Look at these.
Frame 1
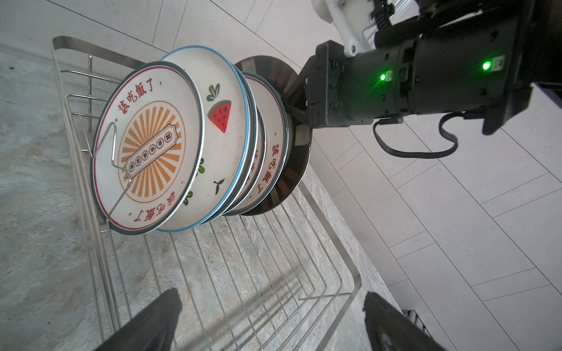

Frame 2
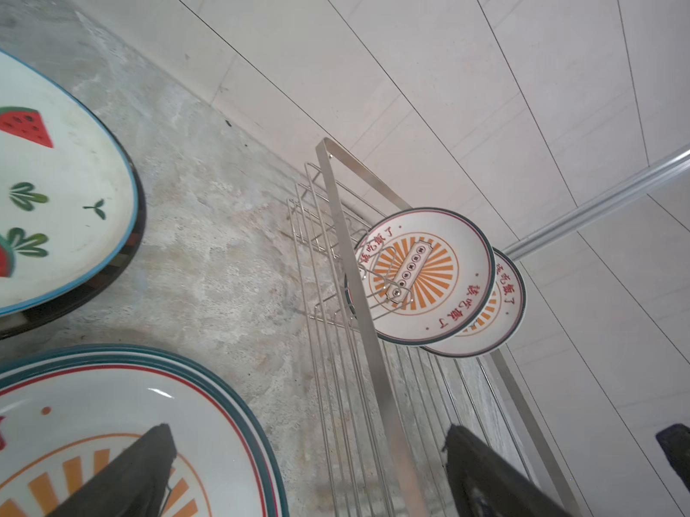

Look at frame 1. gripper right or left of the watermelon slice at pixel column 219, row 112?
right
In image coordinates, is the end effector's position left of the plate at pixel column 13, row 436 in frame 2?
no
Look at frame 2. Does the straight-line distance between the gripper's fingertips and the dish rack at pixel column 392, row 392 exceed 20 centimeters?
no
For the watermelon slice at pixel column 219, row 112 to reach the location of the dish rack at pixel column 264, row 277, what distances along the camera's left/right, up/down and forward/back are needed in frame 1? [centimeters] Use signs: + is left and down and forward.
[-4.7, 22.5, 11.8]
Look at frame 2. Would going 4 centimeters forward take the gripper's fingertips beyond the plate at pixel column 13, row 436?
yes
